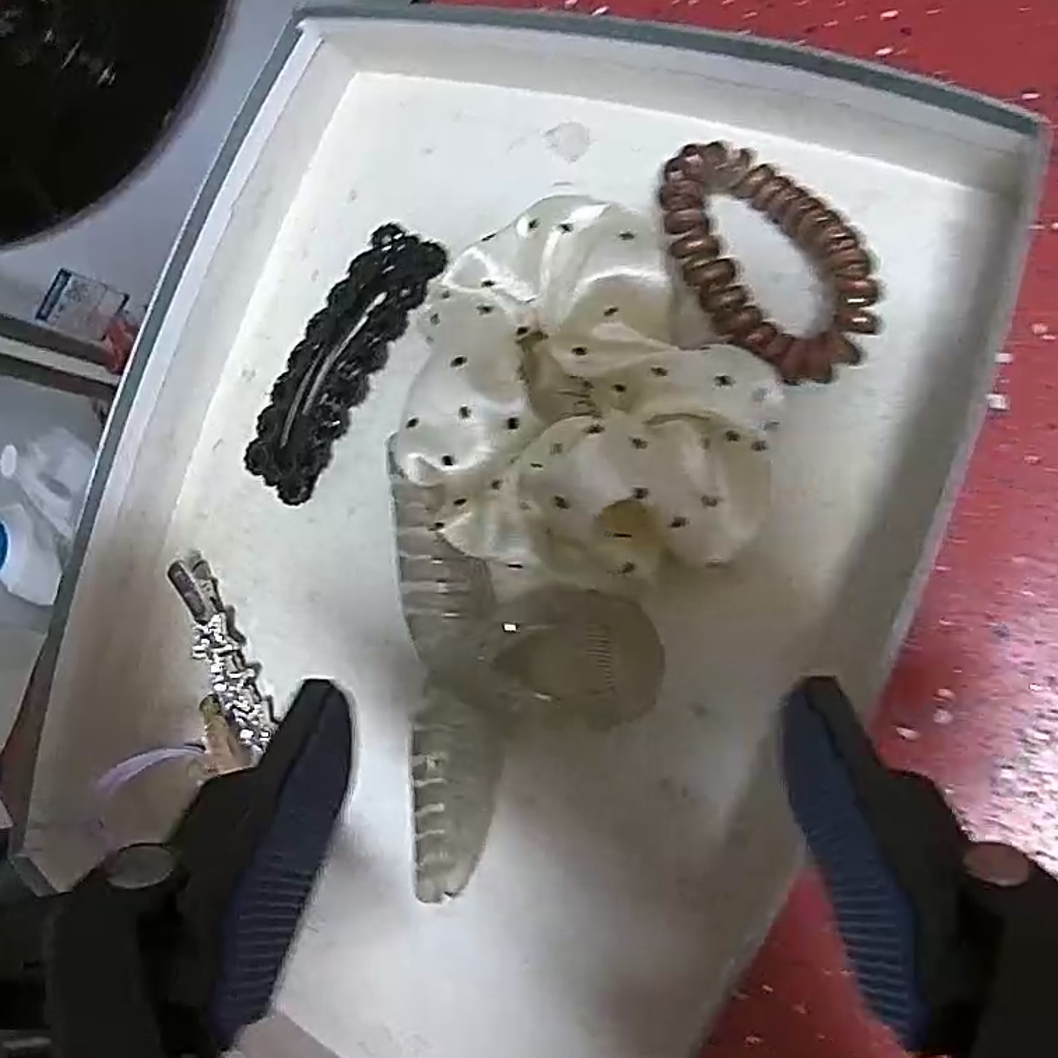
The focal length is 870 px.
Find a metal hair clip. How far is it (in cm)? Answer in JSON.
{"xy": [365, 310], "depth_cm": 22.8}
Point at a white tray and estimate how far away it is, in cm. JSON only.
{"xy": [474, 1055], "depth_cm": 19.4}
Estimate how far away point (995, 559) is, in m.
0.17
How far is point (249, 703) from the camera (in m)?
0.23
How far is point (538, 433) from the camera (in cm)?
16.9
